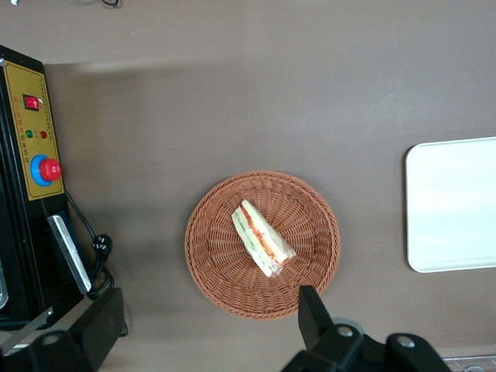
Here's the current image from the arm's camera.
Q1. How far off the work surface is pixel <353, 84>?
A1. ~0.0 cm.

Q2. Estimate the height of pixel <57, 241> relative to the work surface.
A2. ~9.3 cm.

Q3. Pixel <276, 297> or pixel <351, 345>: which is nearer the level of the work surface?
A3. Pixel <276, 297>.

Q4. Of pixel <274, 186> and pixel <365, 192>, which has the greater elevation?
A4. Pixel <274, 186>.

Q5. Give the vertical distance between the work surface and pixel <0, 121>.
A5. ~12.9 cm.

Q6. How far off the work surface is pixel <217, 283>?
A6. ~2.8 cm.

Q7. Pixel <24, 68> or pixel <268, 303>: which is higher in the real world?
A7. Pixel <24, 68>.

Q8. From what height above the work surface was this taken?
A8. ~60.2 cm.

